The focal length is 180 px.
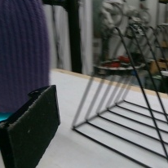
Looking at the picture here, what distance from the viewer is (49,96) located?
8.8 cm

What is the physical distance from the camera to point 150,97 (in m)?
0.443

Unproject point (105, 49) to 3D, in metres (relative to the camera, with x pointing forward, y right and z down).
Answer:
(3.161, 0.394, -0.619)

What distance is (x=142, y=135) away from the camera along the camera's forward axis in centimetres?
29.0

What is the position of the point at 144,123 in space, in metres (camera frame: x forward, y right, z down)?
(0.320, 0.115, 0.075)

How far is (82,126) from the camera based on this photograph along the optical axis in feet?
1.101

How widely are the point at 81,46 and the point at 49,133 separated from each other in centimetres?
155.6

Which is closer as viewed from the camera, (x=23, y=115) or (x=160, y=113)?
(x=23, y=115)

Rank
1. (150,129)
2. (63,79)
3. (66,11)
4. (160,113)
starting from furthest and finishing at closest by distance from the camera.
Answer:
(66,11)
(63,79)
(160,113)
(150,129)

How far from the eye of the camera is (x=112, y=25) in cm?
293.9

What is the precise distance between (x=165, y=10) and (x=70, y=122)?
132.83 inches

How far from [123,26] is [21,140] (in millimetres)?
3277

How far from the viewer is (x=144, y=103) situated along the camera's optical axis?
412 mm

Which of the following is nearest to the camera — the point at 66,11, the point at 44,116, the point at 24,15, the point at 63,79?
the point at 44,116

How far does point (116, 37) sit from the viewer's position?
315.5cm

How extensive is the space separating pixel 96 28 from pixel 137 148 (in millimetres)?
2951

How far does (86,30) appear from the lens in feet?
8.280

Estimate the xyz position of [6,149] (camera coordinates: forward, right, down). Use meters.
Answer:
(0.062, -0.025, 0.021)

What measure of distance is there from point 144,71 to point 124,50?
1.751 feet

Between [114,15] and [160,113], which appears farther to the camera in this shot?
[114,15]

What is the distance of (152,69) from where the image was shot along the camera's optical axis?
104.41 inches

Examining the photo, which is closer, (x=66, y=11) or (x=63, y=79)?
(x=63, y=79)

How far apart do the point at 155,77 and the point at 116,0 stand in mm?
1875
